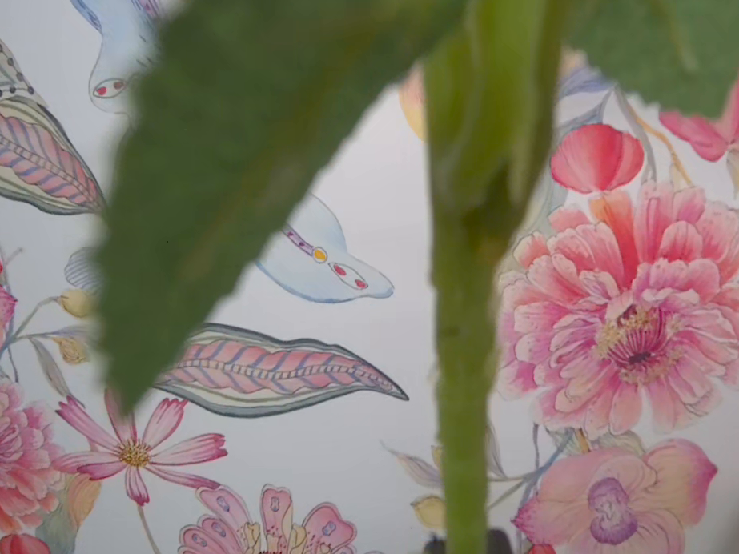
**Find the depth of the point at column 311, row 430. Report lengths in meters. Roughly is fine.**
Approximately 0.31m.

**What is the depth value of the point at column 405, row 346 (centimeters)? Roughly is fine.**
28cm or so.

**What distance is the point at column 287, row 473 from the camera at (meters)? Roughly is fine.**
The camera is 0.32m from the point at column 287, row 473.

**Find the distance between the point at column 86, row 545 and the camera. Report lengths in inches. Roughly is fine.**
Close to 15in.

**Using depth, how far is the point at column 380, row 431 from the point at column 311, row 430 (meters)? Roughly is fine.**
0.04m or so.

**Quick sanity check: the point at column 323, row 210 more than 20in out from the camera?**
No

